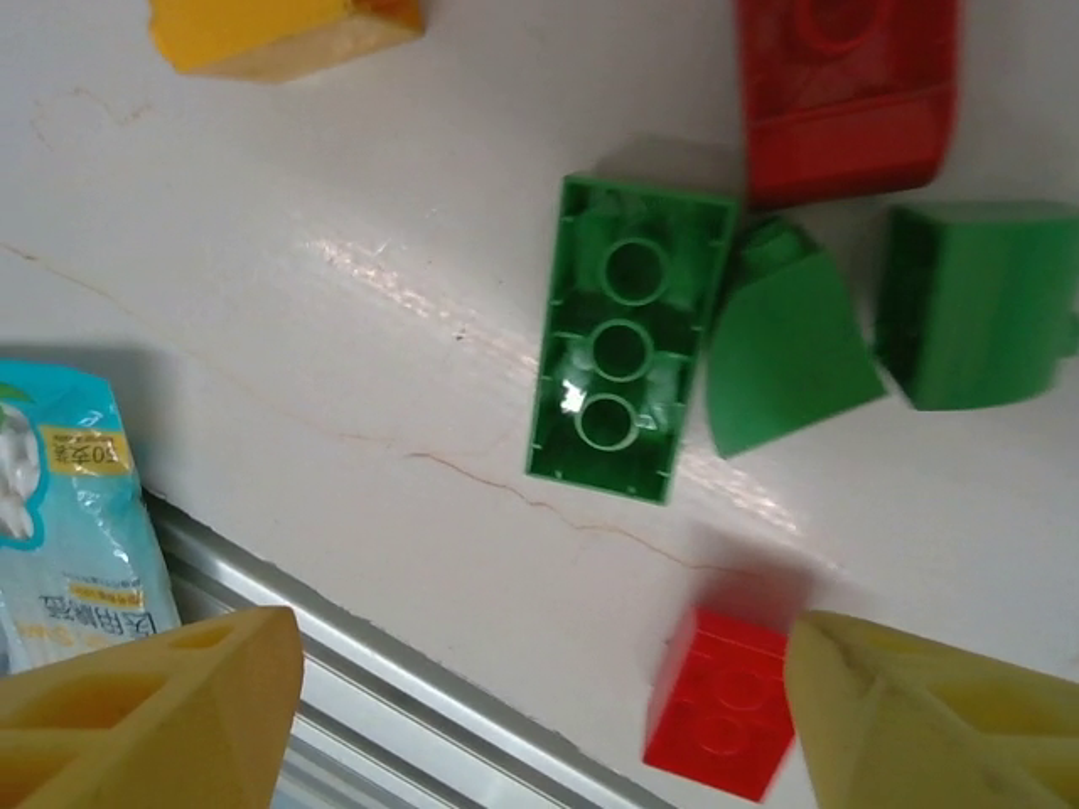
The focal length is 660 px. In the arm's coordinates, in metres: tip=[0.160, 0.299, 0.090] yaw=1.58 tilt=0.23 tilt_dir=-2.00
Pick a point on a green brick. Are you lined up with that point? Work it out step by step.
Green brick: at (621, 363)
Where the gripper would land: (596, 470)
Gap right in the image ≈ 0.003 m
Gap up in the image ≈ 0.024 m
Image right, in the arm's axes = (cos(yaw), sin(yaw)) = (cos(1.58), sin(1.58)) = (-0.009, 1.000)
Image up, in the arm's axes = (-sin(yaw), cos(yaw)) = (-1.000, -0.009)
Move = gap right · image right + gap up · image up = 0.003 · (-0.009, 1.000) + 0.024 · (-1.000, -0.009) = (-0.024, 0.003) m
New position = tip + move = (0.160, 0.299) + (-0.024, 0.003) = (0.136, 0.302) m
Distance to move = √((-0.024)² + 0.003²) = 0.024 m
Lined up (within 0.02 m)? 0.024 ≥ 0.02, so no
